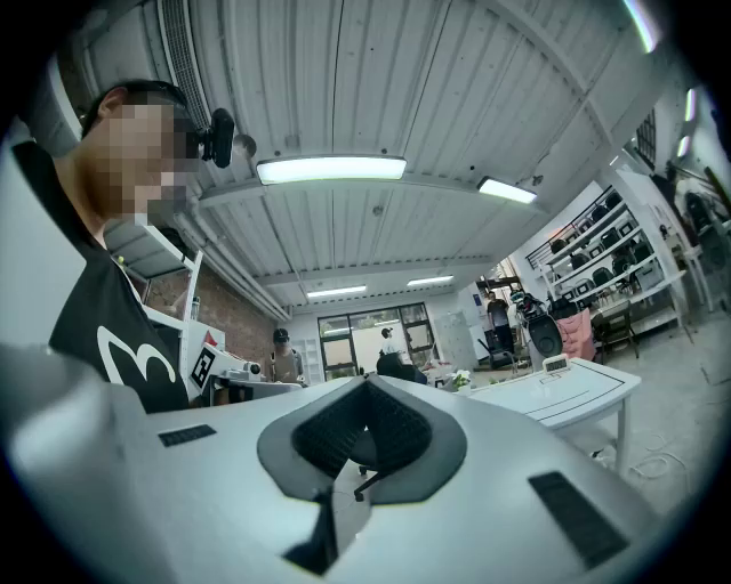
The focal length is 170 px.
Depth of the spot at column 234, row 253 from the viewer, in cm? About 231.0cm from the camera.
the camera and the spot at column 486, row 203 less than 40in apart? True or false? false
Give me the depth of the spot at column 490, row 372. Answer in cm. 361.9cm, roughly.
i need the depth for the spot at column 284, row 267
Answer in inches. Roughly 117.0in from the viewpoint.
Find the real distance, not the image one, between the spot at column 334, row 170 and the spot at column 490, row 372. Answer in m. About 5.203m.
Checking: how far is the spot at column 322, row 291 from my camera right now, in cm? The camera is 336.3cm from the spot at column 322, row 291.
